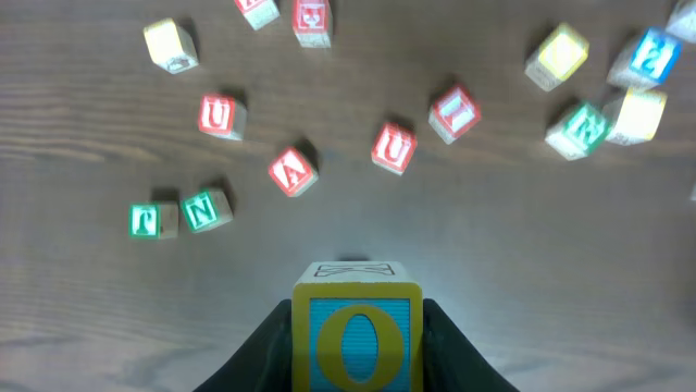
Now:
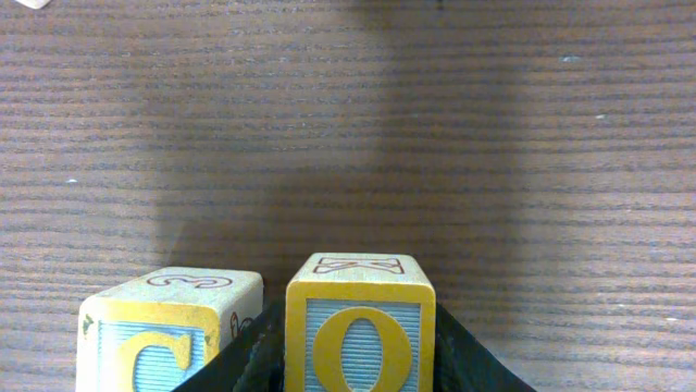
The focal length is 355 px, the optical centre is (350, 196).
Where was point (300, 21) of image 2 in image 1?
[378, 204]
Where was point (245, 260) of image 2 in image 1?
hidden
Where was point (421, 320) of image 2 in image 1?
moved
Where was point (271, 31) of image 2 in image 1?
[369, 207]
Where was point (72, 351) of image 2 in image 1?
hidden
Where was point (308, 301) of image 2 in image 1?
moved
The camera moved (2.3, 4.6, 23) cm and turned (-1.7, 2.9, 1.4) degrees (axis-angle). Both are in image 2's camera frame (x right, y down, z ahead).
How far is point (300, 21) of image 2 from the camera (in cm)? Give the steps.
Match in image 1: (378, 204)
Lens distortion: small
Corrected for the turn = (378, 204) rotated by (1.7, -2.9, -1.4) degrees = (360, 193)
Shift in y = 193 - 21 = 172 px
Pixels from centre = 193 - 196 = -3 px
Depth = (focal length * move down - pixels from centre * move ahead) / shift = (355 * 4.6 - (-3) * 23) / 172 = (1633 - (-69)) / 172 = 1702 / 172 = 9.9 cm
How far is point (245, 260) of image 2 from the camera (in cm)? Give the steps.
Match in image 1: hidden, so can't triangulate
Depth: about 10.0 cm
